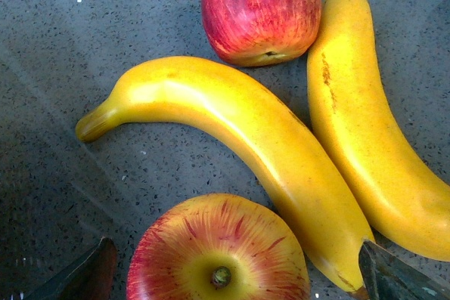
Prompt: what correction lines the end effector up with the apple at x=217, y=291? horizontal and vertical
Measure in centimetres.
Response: 0.5 cm to the left, 1.5 cm down

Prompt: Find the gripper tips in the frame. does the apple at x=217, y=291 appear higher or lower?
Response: lower

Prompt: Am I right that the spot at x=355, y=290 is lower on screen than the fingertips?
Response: yes

